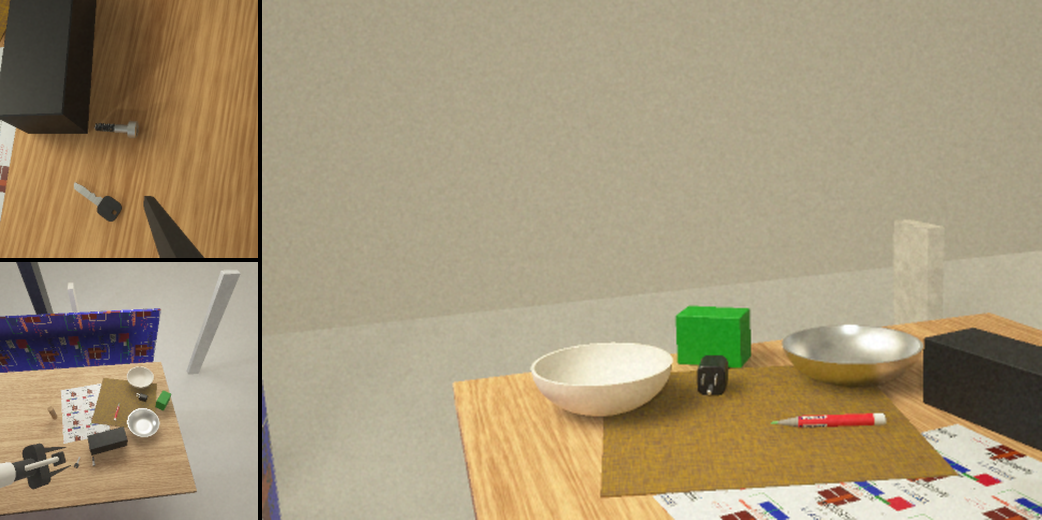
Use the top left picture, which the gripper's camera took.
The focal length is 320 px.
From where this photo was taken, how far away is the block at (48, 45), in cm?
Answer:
25.9 centimetres
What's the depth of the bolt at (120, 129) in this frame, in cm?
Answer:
28.8 centimetres
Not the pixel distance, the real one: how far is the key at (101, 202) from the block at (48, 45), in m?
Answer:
0.143 metres
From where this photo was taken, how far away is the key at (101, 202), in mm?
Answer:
283 millimetres
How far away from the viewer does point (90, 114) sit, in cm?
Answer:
30.9 centimetres
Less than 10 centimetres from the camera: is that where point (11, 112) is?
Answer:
no
